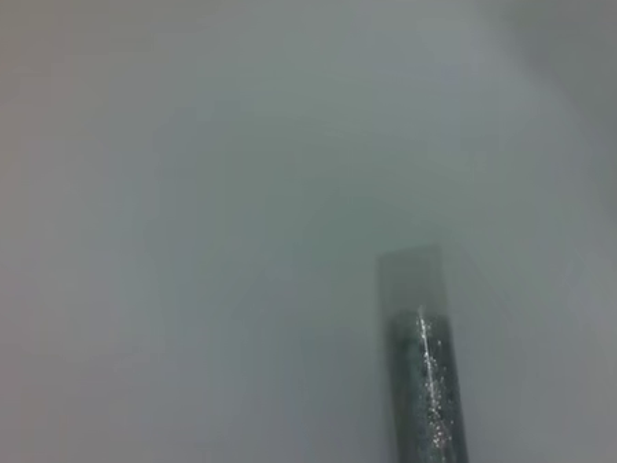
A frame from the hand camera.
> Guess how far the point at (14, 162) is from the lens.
0.206 m
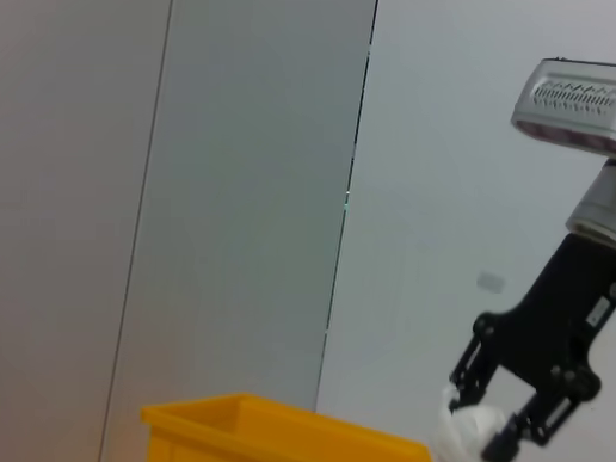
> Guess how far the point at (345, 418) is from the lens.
0.935 m
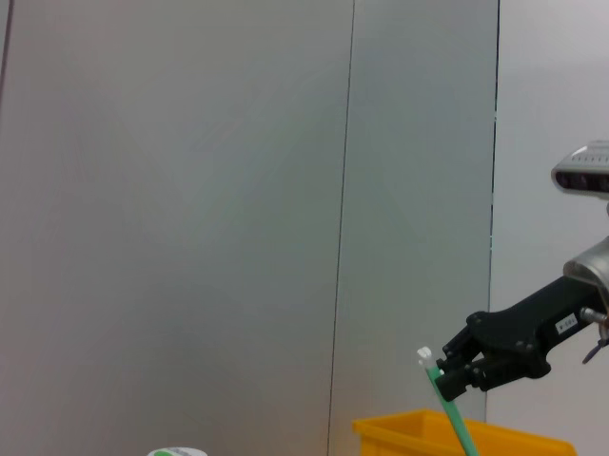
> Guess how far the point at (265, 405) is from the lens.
0.615 m
